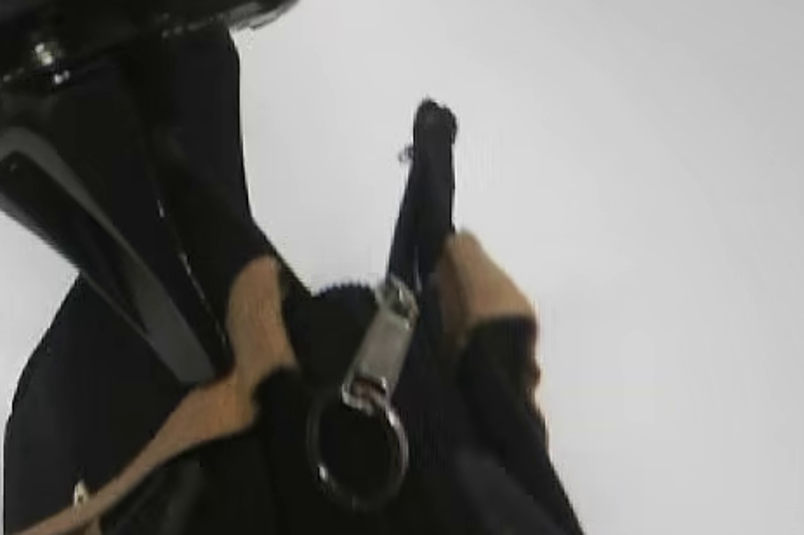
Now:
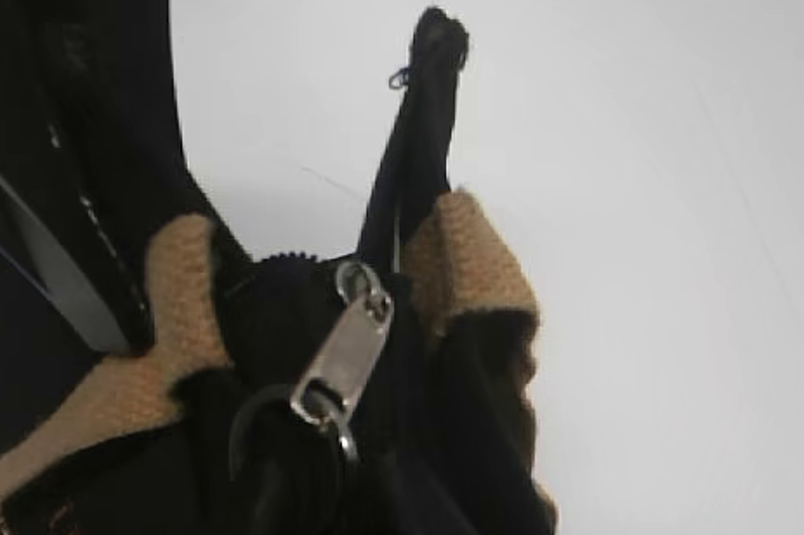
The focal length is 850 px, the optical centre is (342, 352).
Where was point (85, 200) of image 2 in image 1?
[183, 255]
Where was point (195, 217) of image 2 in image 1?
[266, 258]
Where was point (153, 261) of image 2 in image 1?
[234, 297]
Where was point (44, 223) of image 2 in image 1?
[152, 274]
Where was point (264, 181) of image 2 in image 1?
[303, 275]
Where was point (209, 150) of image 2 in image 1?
hidden
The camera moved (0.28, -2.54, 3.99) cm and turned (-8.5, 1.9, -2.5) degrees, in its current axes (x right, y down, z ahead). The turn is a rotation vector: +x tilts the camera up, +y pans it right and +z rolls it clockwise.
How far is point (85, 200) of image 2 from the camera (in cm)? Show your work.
Same point in image 1: (183, 255)
Lens distortion: small
Corrected for the turn = (183, 255) rotated by (8.5, -1.9, 2.5) degrees = (156, 115)
Disparity in y = 115 - 200 = -85 px
Pixels from centre = 115 - 352 = -237 px
Depth = (focal length * move down - pixels from centre * move ahead) / disparity = (850 * (-2.54) - (-237) * 3.99) / (-85) = (-2159 - (-945.63)) / (-85) = -1213.37 / (-85) = 14.3 cm
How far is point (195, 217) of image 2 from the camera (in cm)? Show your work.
Same point in image 1: (266, 258)
Lens distortion: small
Corrected for the turn = (266, 258) rotated by (8.5, -1.9, 2.5) degrees = (242, 123)
Disparity in y = 123 - 217 = -94 px
Pixels from centre = 123 - 352 = -229 px
Depth = (focal length * move down - pixels from centre * move ahead) / disparity = (850 * (-2.54) - (-229) * 3.99) / (-94) = (-2159 - (-913.71)) / (-94) = -1245.29 / (-94) = 13.2 cm
